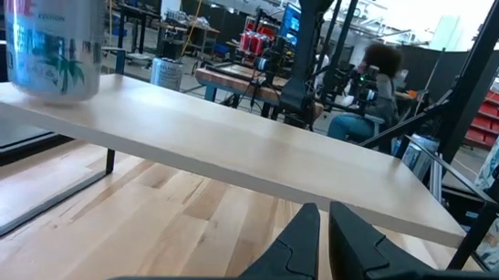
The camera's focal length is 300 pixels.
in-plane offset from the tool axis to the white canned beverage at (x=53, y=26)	Left: 7.3 in and up: 3.1 in.
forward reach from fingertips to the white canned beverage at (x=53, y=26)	5.4 in.
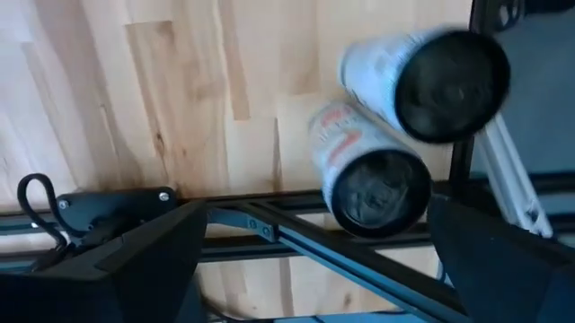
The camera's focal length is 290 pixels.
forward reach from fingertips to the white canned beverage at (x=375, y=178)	2.0 in.
